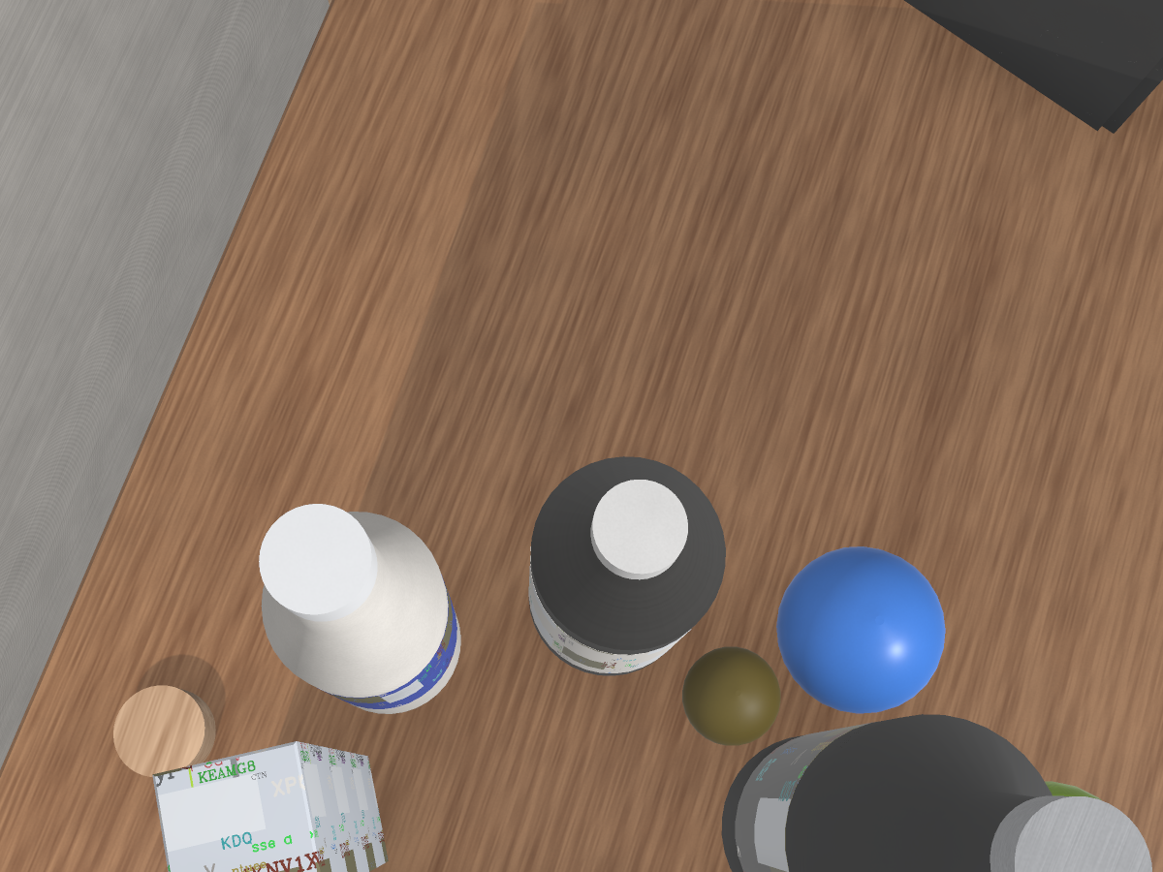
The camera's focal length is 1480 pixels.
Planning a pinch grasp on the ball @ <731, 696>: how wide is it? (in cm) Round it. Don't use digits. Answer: four centimetres
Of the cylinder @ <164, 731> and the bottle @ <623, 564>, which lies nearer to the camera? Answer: the bottle
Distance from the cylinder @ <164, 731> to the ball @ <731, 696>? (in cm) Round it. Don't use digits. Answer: twenty-three centimetres
